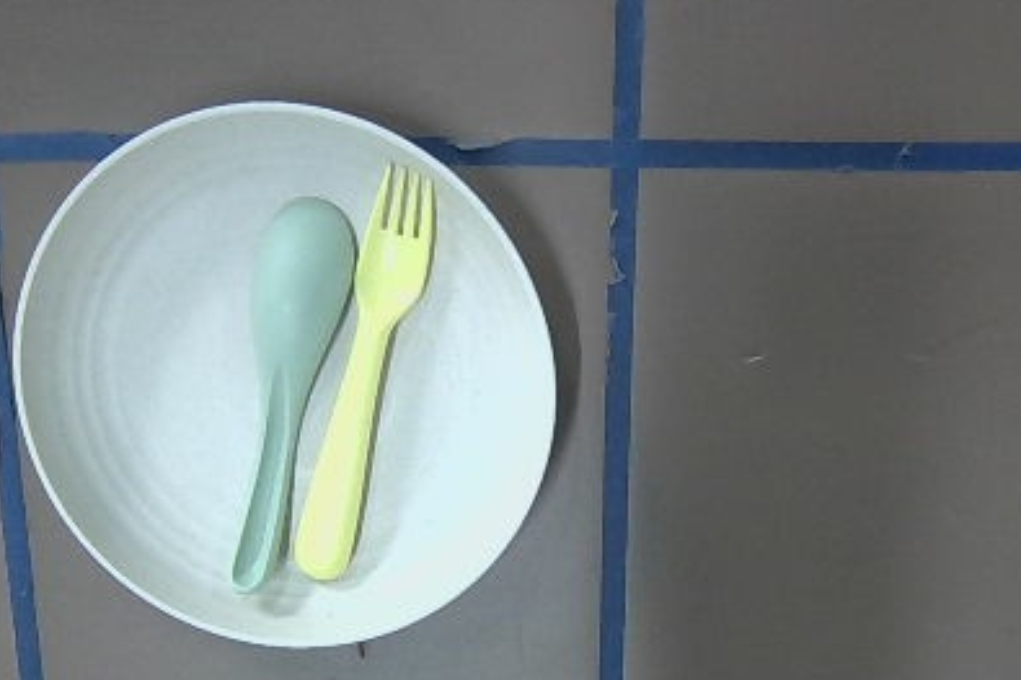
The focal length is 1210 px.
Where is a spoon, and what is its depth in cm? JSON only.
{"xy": [308, 249], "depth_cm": 44.2}
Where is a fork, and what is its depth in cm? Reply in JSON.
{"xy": [394, 262], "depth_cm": 44.6}
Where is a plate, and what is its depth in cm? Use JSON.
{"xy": [135, 376], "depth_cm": 46.7}
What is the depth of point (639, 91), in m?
0.433
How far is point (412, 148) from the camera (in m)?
0.418
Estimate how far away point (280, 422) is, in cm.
46.1
